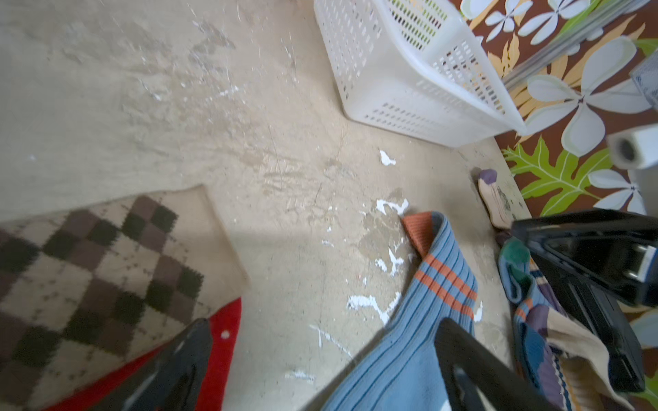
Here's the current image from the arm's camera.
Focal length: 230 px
1. In gripper-forward terms, how far away is the white basket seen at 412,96 from the tips, in cm? Roughly is fine.
Roughly 19 cm.
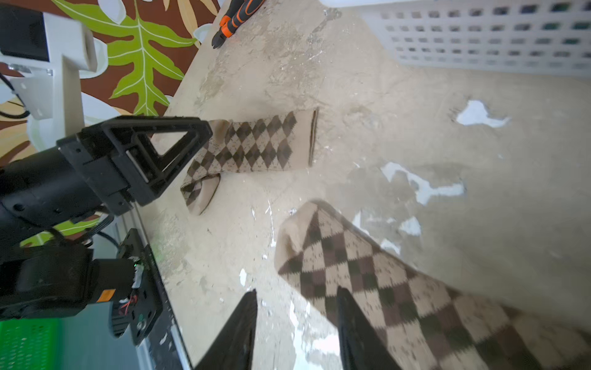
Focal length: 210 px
2. In gripper-forward terms, how far away is the basket seen at 524,36 from the tips, in cm? Roughly is fine.
Roughly 8 cm.
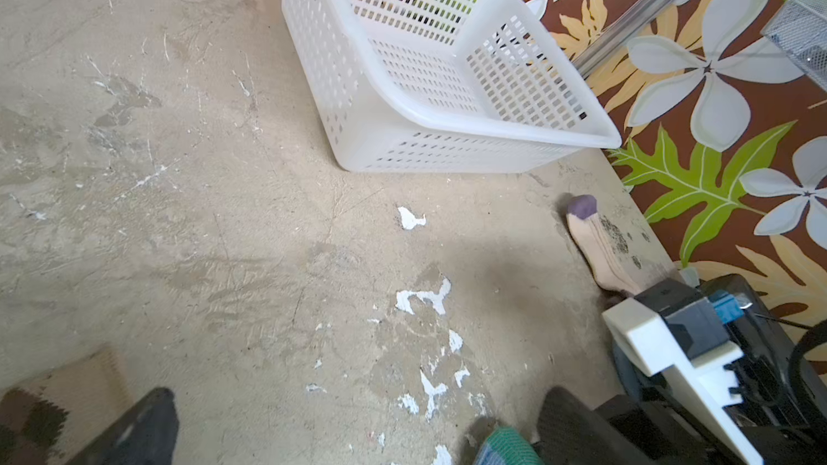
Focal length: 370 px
3. In gripper-forward terms, how far away is the white basket seen at 446,86 from the tips, in cm? Roughly is fine.
Roughly 42 cm.
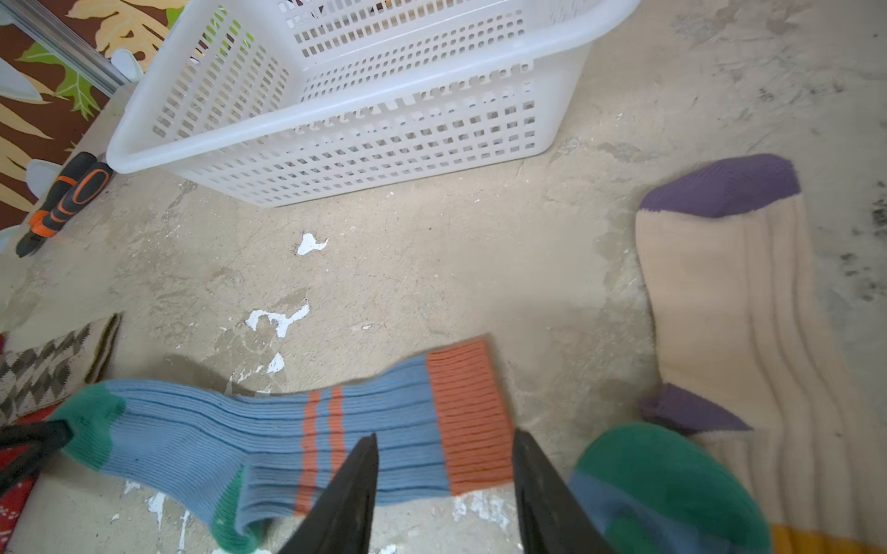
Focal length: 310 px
4. In gripper-forward terms, how far away is the white basket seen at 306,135 from the tips, in cm? Roughly is fine.
Roughly 15 cm.
